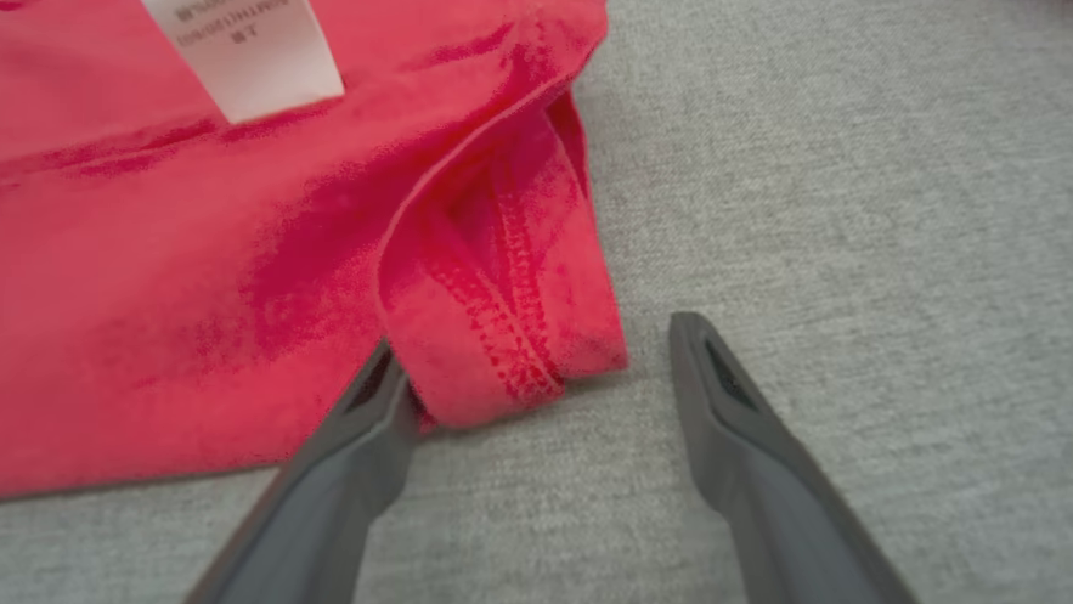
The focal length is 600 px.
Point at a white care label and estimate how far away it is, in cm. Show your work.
Location: (226, 3)
Endpoints: (187, 62), (308, 2)
Span in pixels = sqrt((308 - 187)**2 + (62 - 2)**2) = 135 px
Physical span ~ 2.6 cm
Distance from the camera = focal length * physical span / span in pixels = 600 * 2.6 / 135 = 11.6 cm
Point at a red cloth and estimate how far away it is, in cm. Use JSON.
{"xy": [85, 278], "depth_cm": 11.8}
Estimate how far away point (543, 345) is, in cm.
10.0
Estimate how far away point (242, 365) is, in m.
0.107
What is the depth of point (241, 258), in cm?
11.0
